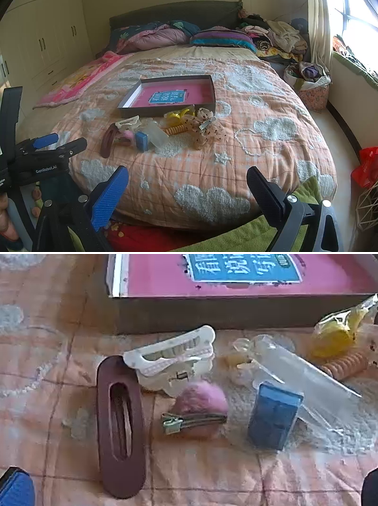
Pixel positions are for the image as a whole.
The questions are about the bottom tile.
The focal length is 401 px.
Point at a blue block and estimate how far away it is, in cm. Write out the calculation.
Location: (274, 417)
Edges: (252, 411), (295, 423)
Span in pixels = √((295 − 252)² + (423 − 411)²) = 45 px
Physical span ≈ 3.1 cm
Distance = focal length × physical span / span in pixels = 401 × 3.1 / 45 = 27.6 cm
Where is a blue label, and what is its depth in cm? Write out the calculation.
Location: (239, 267)
Edges: (184, 263), (297, 263)
Span in pixels = 297 − 184 = 113 px
Physical span ≈ 13.0 cm
Distance = focal length × physical span / span in pixels = 401 × 13.0 / 113 = 46.1 cm
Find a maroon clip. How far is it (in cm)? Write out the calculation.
Location: (120, 426)
Edges: (97, 428), (143, 426)
Span in pixels = √((143 − 97)² + (428 − 426)²) = 46 px
Physical span ≈ 3.2 cm
Distance = focal length × physical span / span in pixels = 401 × 3.2 / 46 = 27.9 cm
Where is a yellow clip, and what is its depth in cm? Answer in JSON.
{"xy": [341, 333], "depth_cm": 32.9}
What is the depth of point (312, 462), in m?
0.28
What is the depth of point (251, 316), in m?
0.35
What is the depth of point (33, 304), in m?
0.38
